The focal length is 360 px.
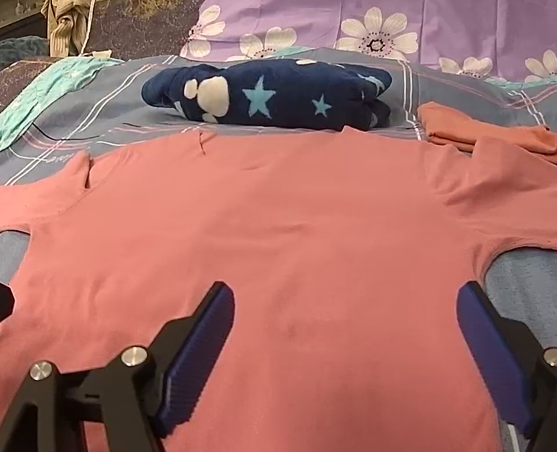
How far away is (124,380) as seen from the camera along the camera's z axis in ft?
0.228

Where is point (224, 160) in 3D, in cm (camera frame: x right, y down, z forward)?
(-5.9, -6.9, 37.9)

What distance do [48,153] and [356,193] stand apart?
53.1 centimetres

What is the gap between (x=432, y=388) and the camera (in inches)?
6.71

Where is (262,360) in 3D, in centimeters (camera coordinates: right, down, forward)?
(-1.2, 7.9, 19.9)

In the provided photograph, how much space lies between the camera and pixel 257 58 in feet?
3.094

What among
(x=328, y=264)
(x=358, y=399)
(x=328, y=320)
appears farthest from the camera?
(x=328, y=264)

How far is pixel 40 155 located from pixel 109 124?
146mm

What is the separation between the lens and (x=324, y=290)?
23.5 centimetres

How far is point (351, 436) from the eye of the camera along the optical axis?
15.8 centimetres

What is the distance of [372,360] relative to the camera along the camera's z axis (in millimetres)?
190

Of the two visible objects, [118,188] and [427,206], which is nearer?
[427,206]

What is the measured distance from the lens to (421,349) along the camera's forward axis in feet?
0.623

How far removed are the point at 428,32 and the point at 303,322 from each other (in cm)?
98.1

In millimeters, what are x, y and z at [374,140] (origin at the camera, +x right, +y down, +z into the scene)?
(107, -96, 383)

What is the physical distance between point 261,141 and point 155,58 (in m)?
0.607

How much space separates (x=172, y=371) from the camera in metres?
0.074

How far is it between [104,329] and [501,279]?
0.287 meters

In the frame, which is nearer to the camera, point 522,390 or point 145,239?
point 522,390

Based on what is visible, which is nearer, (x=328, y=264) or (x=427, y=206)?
(x=328, y=264)

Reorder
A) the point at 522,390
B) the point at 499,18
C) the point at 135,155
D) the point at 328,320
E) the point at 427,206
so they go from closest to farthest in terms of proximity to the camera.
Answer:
the point at 522,390 < the point at 328,320 < the point at 427,206 < the point at 135,155 < the point at 499,18

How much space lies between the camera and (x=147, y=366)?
0.074m

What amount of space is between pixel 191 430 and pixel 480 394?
0.524 ft
